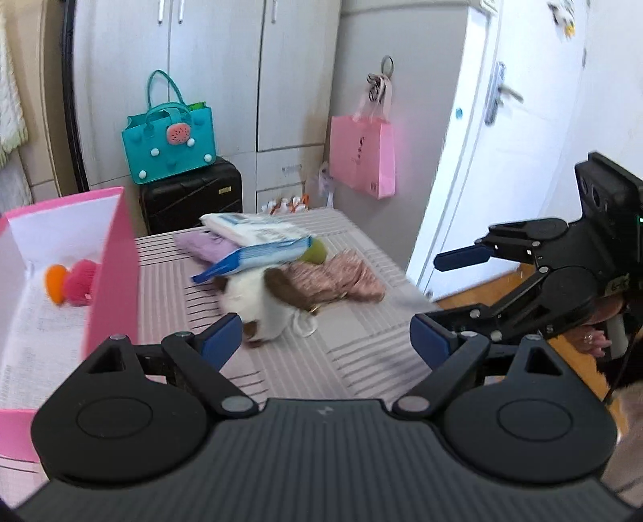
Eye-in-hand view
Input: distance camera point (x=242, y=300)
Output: 24.7cm.
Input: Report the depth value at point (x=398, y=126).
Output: 94.2cm.
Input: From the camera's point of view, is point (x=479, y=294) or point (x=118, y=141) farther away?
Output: Point (x=479, y=294).
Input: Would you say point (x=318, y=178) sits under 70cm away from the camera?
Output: No.
